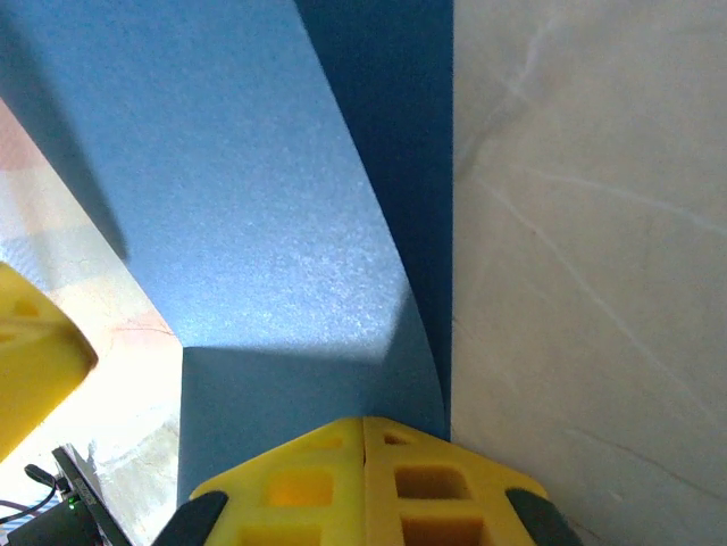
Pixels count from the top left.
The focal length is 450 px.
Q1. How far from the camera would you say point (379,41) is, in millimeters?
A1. 60 millimeters.

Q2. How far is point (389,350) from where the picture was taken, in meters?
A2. 0.080 meters.

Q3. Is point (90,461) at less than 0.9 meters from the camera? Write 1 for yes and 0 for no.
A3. 1

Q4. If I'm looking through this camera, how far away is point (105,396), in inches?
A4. 10.1 inches.

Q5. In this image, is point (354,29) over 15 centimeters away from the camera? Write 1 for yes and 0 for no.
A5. 0

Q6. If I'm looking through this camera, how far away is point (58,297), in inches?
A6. 10.1 inches.

